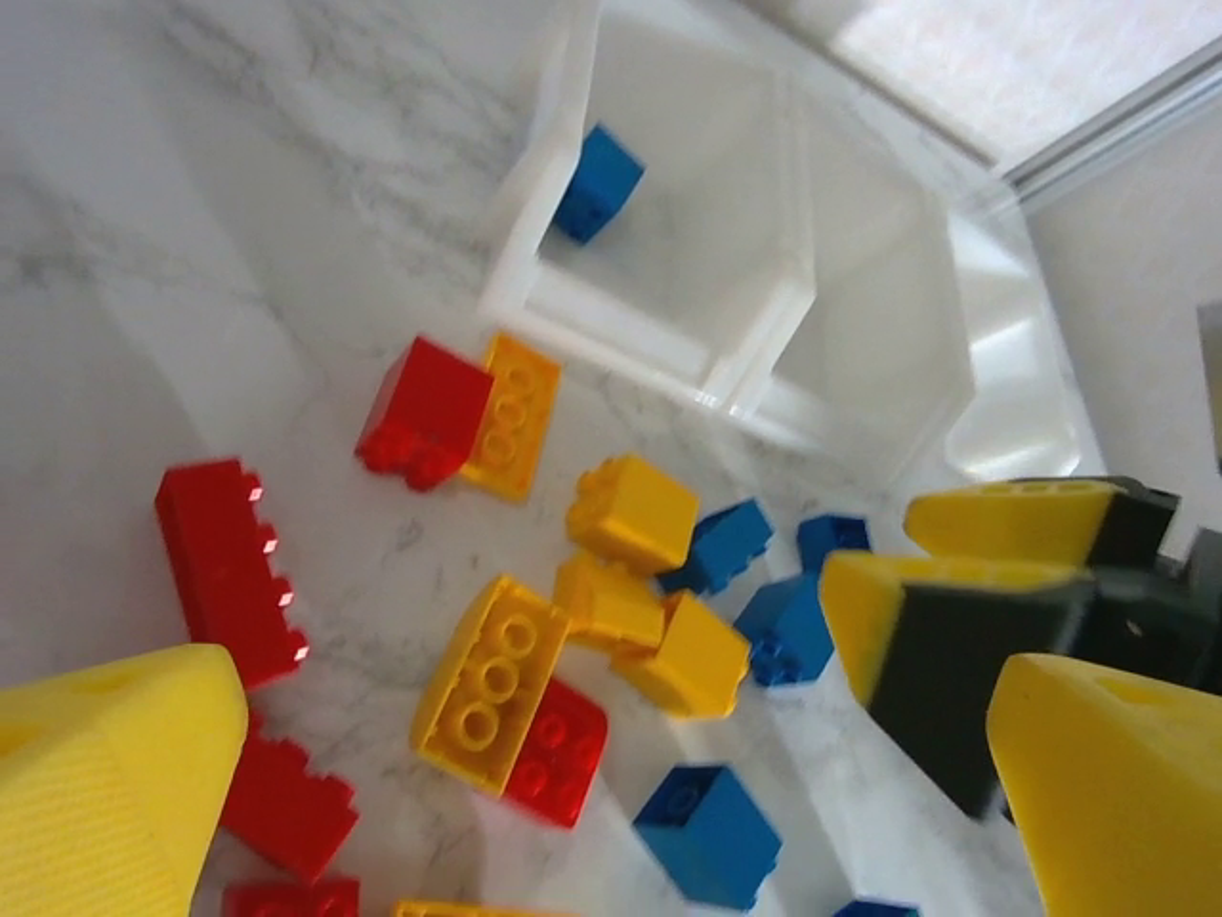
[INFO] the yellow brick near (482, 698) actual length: 2.5 inches.
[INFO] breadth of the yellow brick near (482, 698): 1.4 inches.
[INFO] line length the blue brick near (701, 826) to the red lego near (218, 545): 7.2 inches.
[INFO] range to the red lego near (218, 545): 7.9 inches.
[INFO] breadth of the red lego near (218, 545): 1.0 inches.
